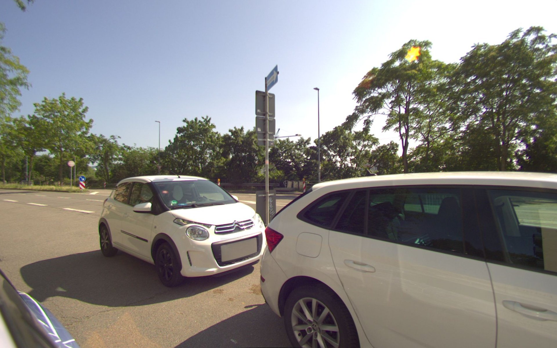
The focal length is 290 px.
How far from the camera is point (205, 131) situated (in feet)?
135

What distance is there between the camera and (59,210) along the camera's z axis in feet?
46.2

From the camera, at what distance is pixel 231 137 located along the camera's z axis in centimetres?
3685

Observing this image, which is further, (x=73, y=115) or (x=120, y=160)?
(x=120, y=160)

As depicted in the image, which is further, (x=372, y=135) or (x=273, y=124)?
(x=372, y=135)

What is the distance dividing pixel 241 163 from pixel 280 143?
594 cm

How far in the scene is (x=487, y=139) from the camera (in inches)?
868

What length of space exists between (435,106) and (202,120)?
2978 cm

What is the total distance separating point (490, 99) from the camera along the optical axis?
2197 cm

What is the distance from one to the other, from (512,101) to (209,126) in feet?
115

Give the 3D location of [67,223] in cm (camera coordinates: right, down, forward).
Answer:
(-704, 167, 985)

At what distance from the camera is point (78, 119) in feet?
117

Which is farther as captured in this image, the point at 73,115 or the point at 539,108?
the point at 73,115

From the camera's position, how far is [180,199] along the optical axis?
5745 millimetres

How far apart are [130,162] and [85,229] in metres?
49.5

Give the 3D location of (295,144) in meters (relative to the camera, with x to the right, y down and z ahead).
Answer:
(2.56, -3.34, 35.06)

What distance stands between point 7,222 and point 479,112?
94.0 feet

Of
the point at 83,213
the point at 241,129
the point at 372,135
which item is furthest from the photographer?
the point at 241,129

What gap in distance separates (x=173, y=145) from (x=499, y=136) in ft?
138

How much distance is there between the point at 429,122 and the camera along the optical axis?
3134 centimetres

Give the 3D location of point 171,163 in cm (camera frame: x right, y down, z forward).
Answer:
(-1618, -142, 4543)

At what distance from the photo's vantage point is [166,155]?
1798 inches

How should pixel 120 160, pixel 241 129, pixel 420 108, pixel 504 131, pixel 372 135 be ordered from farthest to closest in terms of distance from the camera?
1. pixel 120 160
2. pixel 241 129
3. pixel 372 135
4. pixel 420 108
5. pixel 504 131
